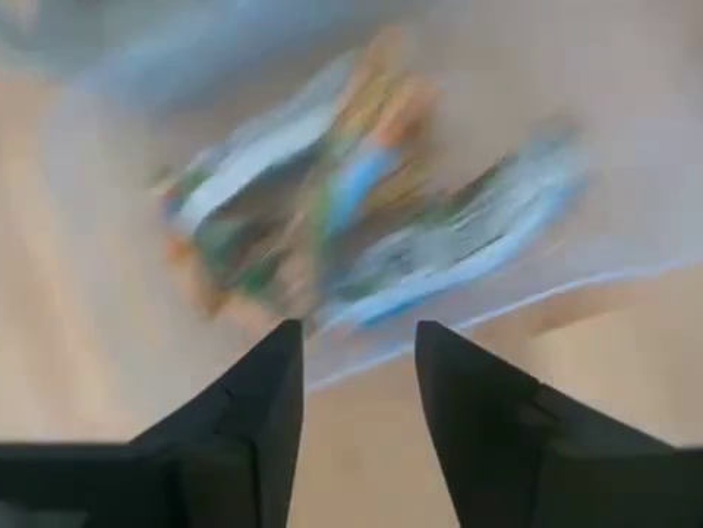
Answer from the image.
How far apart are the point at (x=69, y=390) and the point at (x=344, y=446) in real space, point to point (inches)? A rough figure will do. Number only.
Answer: 6
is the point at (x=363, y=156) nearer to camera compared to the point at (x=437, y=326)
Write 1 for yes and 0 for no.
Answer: 0
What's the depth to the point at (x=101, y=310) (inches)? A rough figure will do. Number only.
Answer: 10
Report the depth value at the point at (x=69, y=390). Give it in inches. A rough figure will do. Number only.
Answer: 10
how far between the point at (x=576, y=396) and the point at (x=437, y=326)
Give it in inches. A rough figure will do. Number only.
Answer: 6
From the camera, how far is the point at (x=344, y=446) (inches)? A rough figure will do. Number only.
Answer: 9
